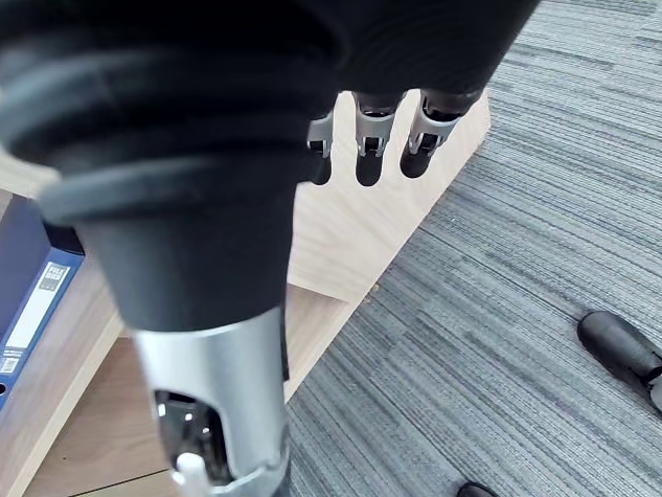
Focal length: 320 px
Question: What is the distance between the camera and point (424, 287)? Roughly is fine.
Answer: 0.63 meters

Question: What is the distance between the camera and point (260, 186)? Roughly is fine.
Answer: 0.05 meters

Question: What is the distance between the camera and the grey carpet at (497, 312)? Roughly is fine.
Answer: 0.55 meters

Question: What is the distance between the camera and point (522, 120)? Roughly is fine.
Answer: 0.62 meters

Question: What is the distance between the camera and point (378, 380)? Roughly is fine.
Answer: 0.62 meters

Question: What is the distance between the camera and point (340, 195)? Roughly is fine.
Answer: 0.43 meters

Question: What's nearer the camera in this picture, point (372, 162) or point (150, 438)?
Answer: point (372, 162)

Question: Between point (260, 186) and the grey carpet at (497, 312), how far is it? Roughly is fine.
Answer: 0.60 meters

